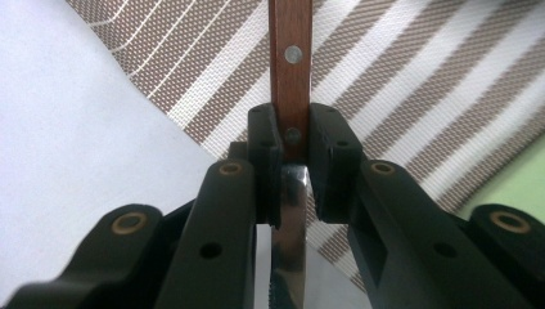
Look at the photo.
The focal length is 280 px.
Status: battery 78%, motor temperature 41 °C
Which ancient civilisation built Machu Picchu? Machu Picchu was built by the Inca.
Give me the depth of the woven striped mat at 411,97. 12.7 centimeters
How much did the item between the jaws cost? Can't tell from the photo
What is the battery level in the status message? 78%
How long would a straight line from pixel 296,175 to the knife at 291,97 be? 2.9 centimeters
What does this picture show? A black gripper holds a knife with a riveted wooden handle above a pale surface and a striped woven mat.
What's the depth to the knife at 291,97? 10.0 centimeters
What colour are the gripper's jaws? Black
